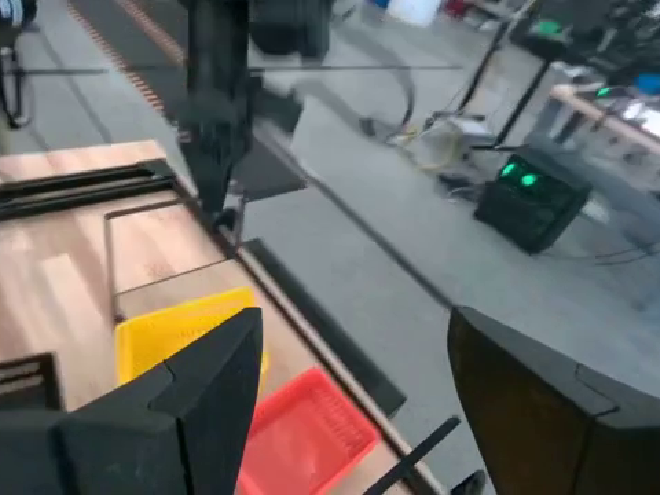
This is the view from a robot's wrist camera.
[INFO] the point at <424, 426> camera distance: 5.5 feet.
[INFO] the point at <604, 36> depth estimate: 9.4 feet.
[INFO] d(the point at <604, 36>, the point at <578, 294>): 5.4 feet.
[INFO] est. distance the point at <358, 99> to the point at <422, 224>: 5.7 feet.
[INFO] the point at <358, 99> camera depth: 13.2 feet.
